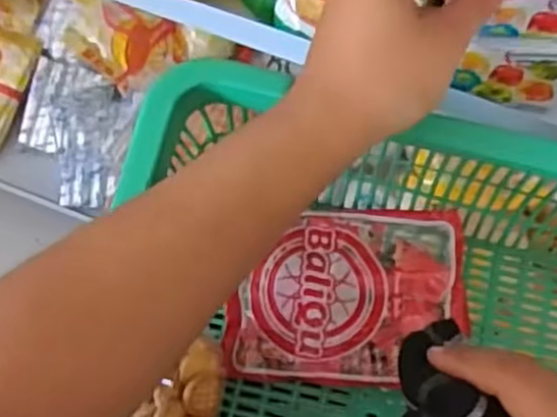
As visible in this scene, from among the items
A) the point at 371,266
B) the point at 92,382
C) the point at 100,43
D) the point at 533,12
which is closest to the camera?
the point at 92,382

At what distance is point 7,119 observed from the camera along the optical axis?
930 mm

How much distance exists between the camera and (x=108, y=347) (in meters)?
0.29

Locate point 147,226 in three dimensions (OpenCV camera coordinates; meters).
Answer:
(-0.051, 0.007, 0.289)

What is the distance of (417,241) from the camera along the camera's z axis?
0.48 meters

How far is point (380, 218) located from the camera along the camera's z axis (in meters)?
0.48

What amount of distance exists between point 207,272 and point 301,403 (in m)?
0.17

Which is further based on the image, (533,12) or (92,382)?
(533,12)

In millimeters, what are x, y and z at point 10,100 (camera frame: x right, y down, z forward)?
(-333, -134, 929)

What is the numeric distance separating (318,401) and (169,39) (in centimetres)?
57.7

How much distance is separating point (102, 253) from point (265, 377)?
7.98 inches

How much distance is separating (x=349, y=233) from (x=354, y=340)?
0.07m

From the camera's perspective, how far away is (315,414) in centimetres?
44.5

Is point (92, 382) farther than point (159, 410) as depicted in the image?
No

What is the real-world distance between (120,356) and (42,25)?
74.9cm

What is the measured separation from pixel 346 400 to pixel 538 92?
0.740 ft

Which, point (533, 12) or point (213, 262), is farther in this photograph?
point (533, 12)

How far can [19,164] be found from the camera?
938 mm

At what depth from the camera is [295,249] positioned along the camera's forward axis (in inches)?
18.04

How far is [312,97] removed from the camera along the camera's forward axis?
1.050 ft

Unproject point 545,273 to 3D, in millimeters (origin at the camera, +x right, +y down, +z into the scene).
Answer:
(178, 43, 477)

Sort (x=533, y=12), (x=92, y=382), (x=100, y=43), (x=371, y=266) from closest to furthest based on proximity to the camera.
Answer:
(x=92, y=382) < (x=533, y=12) < (x=371, y=266) < (x=100, y=43)

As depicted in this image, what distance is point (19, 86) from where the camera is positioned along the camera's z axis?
0.93 m
